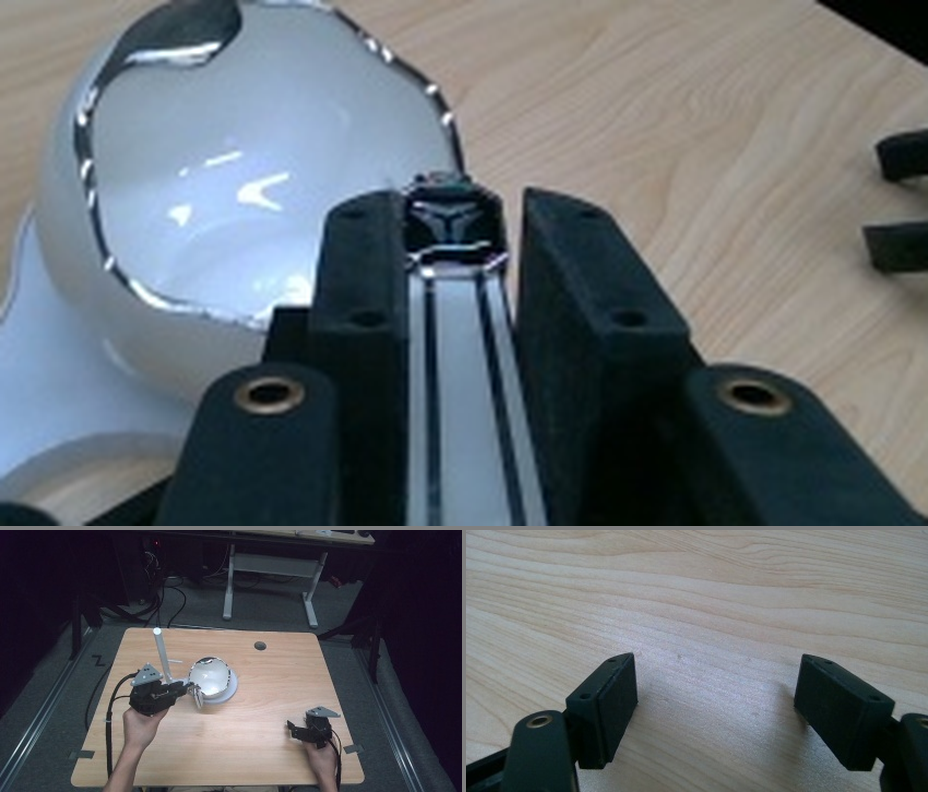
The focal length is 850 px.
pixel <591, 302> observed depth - 82 mm
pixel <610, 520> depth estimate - 84 mm
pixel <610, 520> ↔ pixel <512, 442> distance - 12 mm
